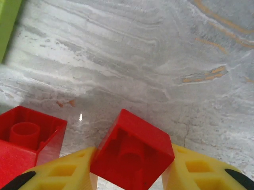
### What distance is the small red lego at (133, 148) from the camera at? Tell me briefly.
That's 7.4 cm.

### How far into the scene is the spot at (214, 46), counting from the camera? Tell me briefly.
Around 8.0 cm.

### what is distance of the spot at (225, 109) to the camera
Tell me briefly.
Maybe 8.9 cm.

### Please give distance of the spot at (174, 169) from the small red lego at (133, 148). Tell me briefly.
Best guess: 2.0 cm.

